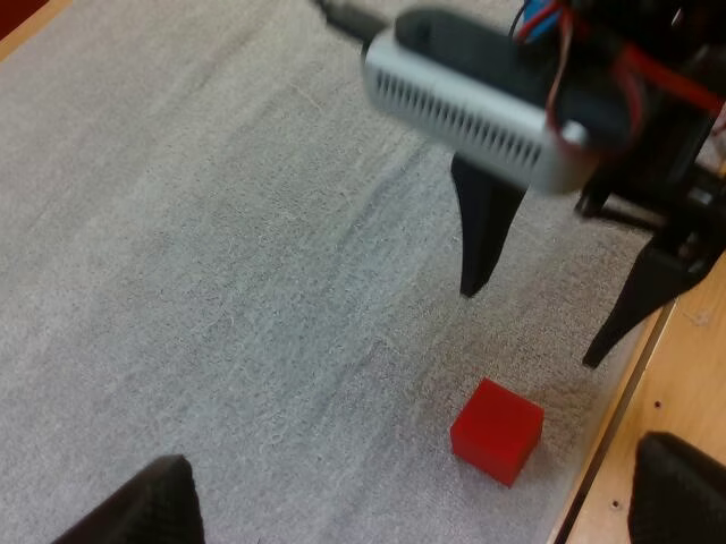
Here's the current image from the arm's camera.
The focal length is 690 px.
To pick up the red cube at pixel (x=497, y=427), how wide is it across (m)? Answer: about 0.042 m
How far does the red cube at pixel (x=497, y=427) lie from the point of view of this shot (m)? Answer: about 0.382 m
